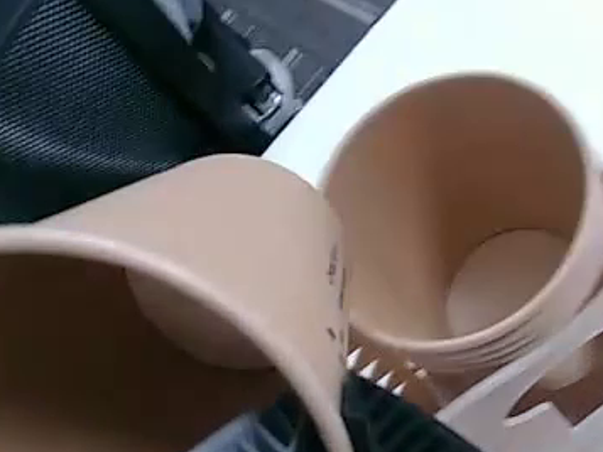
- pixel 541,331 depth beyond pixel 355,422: 0.061 metres
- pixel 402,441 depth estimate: 0.112 metres
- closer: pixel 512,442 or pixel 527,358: pixel 527,358
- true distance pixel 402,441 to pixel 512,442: 0.136 metres
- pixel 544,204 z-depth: 0.224 metres
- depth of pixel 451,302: 0.243 metres
